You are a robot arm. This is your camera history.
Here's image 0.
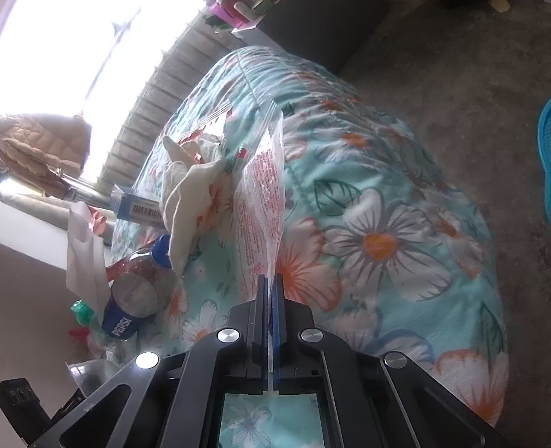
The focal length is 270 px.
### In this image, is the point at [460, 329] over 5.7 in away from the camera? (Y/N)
N

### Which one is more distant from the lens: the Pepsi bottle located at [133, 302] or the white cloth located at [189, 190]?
Pepsi bottle

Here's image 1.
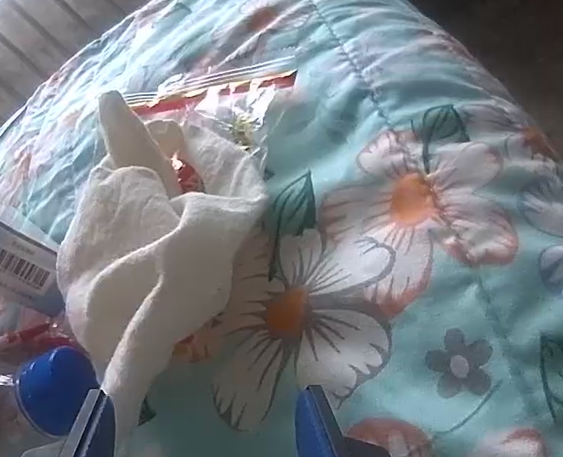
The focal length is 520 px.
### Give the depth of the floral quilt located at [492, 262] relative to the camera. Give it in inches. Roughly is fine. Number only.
5

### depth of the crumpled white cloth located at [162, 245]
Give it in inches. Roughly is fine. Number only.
6

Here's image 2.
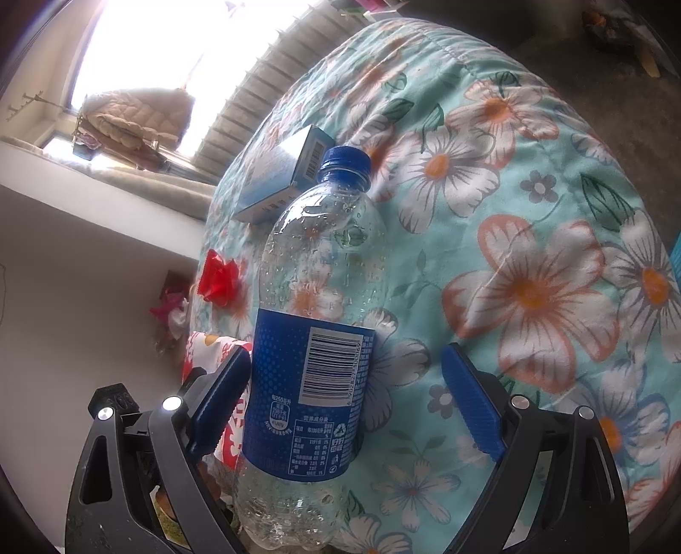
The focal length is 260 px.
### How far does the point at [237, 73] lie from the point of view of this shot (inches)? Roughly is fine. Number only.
59

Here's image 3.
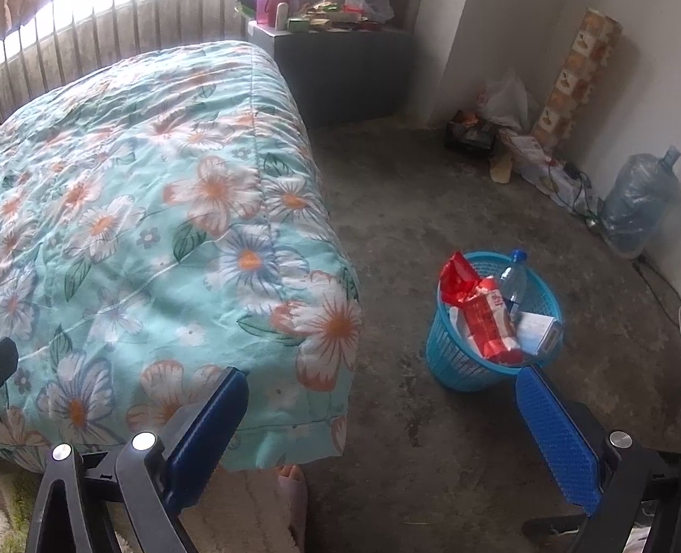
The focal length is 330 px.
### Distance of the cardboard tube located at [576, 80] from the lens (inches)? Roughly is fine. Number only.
36

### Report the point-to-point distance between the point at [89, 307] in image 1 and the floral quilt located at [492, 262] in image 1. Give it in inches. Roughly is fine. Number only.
5

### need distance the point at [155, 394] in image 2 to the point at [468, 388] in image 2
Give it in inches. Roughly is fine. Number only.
74

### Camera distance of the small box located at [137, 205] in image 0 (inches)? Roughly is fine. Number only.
11

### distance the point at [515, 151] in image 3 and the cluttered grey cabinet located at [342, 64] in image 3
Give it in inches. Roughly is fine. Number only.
30

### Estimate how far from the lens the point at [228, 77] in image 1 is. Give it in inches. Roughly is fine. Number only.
10

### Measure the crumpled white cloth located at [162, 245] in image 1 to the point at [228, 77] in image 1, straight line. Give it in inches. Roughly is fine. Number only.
5

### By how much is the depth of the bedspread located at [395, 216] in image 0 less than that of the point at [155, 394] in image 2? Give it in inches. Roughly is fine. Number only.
44

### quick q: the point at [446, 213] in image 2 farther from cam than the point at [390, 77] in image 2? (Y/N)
N

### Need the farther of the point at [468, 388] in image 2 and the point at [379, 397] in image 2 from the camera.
point at [379, 397] in image 2

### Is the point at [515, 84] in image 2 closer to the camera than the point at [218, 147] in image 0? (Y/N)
Y

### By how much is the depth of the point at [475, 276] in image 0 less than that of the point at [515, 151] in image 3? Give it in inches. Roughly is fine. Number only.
41

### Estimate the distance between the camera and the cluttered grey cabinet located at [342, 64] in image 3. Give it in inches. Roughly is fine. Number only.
42

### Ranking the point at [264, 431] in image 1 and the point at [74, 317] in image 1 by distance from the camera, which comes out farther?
point at [74, 317] in image 1

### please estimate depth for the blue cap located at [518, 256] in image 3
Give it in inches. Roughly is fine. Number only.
23

